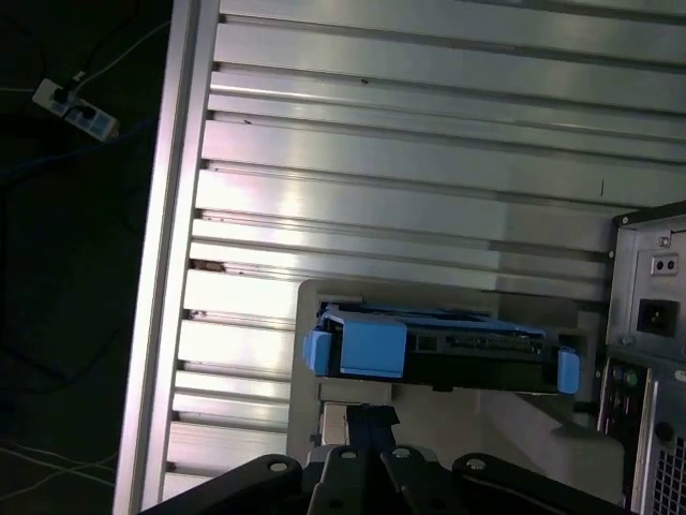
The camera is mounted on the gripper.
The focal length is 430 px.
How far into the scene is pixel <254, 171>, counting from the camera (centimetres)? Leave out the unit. 34
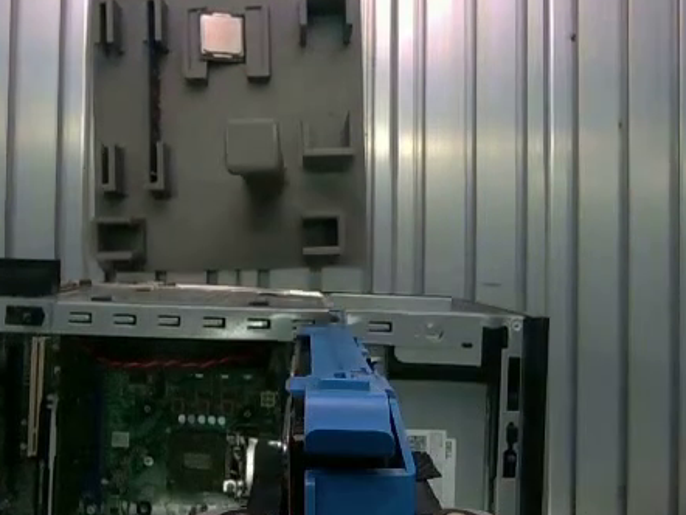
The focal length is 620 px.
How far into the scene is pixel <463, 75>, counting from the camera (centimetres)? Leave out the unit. 49
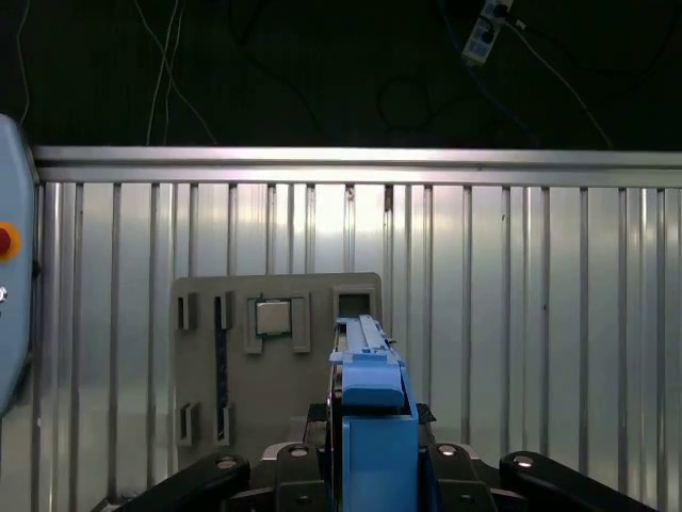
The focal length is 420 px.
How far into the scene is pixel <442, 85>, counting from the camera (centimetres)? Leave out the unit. 125
